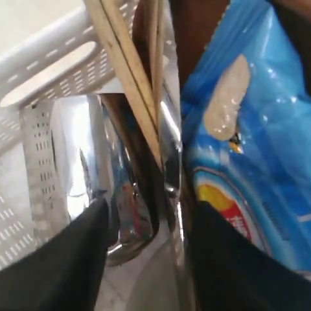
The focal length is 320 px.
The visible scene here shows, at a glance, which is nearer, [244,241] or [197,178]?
[244,241]

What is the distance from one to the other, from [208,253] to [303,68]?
0.07 metres

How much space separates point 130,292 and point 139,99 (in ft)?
0.47

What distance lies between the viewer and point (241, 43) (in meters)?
0.11

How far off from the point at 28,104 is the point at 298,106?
125 mm

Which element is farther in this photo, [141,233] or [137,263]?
[137,263]

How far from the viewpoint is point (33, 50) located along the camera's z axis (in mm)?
119

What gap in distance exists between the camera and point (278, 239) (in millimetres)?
117

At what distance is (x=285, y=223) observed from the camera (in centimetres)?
11.4

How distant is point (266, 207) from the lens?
4.65 inches

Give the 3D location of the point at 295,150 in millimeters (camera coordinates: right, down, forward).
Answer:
(44, -2, 104)

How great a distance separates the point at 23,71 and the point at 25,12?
108 millimetres

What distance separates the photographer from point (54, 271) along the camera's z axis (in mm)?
69

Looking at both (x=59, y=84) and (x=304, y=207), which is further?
(x=59, y=84)

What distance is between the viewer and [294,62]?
0.10 metres

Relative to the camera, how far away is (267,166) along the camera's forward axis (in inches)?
4.46

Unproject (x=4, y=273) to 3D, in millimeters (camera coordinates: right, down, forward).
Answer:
(-31, 25, 67)
